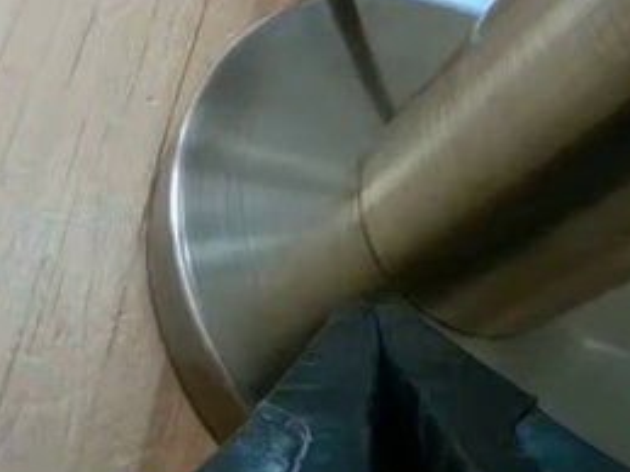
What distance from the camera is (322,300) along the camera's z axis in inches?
4.40

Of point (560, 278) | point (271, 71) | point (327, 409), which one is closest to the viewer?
point (327, 409)

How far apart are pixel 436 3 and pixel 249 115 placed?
47 millimetres

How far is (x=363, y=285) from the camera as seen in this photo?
11.3 centimetres

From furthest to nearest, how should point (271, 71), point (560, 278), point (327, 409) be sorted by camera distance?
point (271, 71)
point (560, 278)
point (327, 409)

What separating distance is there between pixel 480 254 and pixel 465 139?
1.5 centimetres

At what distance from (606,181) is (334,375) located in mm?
36

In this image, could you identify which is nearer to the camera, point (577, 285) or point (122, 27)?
point (577, 285)

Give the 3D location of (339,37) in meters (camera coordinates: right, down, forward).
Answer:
(0.004, -0.033, 0.130)

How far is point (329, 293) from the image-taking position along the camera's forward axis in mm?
112

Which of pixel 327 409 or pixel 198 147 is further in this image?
pixel 198 147

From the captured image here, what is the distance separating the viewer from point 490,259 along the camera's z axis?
10.1cm

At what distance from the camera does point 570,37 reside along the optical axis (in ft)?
0.266

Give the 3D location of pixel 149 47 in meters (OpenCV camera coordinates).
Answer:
(-0.029, -0.033, 0.137)

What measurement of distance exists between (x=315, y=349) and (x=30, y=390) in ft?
0.148

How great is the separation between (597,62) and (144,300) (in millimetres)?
73

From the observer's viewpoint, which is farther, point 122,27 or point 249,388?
point 122,27

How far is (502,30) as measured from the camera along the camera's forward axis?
91 mm

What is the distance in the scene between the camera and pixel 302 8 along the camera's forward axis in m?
0.131

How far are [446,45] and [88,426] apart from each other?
8.6 cm

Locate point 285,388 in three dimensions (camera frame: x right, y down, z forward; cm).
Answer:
(-0.3, 1.5, 7.9)

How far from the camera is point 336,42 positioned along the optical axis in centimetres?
12.9

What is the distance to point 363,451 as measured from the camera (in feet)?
0.221
